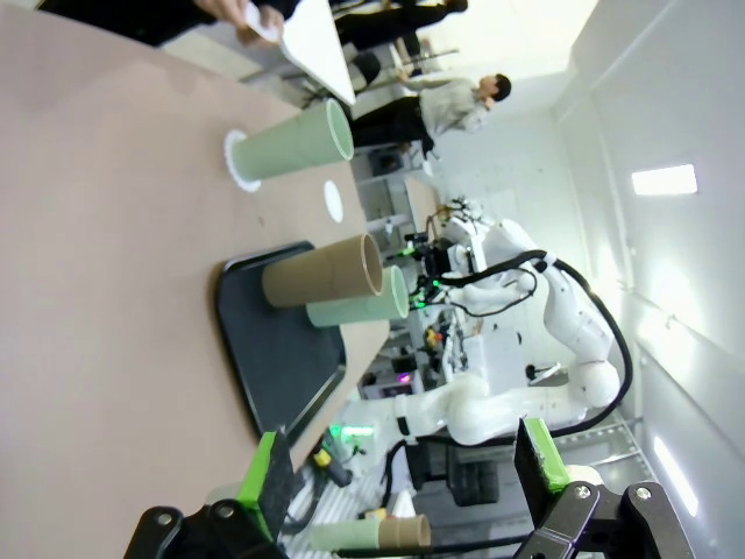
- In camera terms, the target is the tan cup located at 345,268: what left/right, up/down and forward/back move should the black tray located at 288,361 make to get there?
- right by 0.091 metres, up by 0.135 metres, back by 0.076 metres
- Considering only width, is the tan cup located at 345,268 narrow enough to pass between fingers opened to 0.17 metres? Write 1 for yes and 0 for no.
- 1
